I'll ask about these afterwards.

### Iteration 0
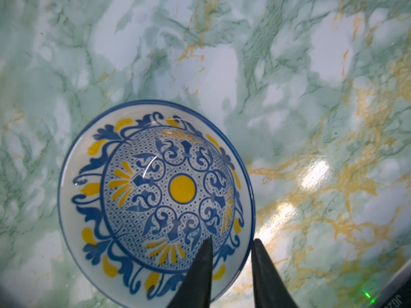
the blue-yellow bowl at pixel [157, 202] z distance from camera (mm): 138
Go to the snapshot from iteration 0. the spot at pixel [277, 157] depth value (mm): 138

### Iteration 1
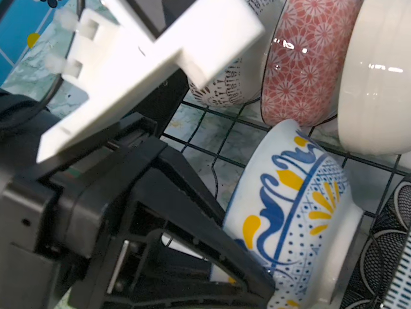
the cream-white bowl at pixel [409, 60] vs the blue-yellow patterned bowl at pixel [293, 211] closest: blue-yellow patterned bowl
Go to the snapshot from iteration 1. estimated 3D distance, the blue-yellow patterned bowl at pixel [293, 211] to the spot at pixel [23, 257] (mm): 110
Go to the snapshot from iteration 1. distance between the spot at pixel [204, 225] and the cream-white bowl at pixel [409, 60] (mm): 143
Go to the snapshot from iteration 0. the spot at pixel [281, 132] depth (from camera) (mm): 136
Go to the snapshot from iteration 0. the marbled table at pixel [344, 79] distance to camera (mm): 122
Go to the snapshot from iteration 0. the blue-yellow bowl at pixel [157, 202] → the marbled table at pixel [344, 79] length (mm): 170
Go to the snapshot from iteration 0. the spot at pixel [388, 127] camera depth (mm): 117
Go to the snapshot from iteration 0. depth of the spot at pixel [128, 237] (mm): 129
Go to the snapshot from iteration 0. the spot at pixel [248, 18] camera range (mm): 134
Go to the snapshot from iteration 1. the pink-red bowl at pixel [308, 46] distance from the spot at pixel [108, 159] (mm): 143
